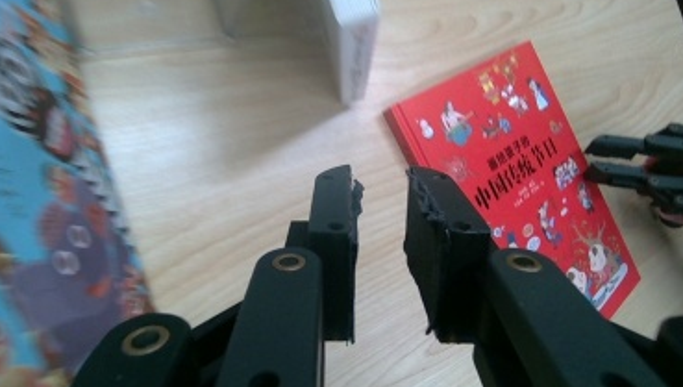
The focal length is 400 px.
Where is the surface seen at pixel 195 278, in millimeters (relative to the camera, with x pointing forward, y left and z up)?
(212, 78, -45)

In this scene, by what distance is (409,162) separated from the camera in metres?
0.28

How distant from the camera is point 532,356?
0.180 feet

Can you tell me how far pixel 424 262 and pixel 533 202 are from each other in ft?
0.89

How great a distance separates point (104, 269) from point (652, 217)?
1.614 ft

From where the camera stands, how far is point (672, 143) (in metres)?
0.34

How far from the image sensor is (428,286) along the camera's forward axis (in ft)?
0.29

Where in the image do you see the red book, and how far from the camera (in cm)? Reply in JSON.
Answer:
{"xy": [521, 174], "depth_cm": 32.2}

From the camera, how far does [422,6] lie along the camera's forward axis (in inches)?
12.54

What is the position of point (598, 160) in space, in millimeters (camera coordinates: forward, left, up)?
(386, -249, 32)

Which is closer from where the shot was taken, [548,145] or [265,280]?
[265,280]

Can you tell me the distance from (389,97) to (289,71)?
7.6 cm

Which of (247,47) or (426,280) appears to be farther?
(247,47)

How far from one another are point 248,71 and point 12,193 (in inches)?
5.90

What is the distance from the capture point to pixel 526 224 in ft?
1.04

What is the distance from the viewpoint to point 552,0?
401 millimetres

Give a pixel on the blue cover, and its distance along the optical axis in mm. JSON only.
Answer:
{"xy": [12, 202], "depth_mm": 121}

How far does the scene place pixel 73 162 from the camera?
0.540 feet

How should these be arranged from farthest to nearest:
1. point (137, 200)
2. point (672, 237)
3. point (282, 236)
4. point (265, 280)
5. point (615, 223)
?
point (672, 237), point (615, 223), point (282, 236), point (137, 200), point (265, 280)
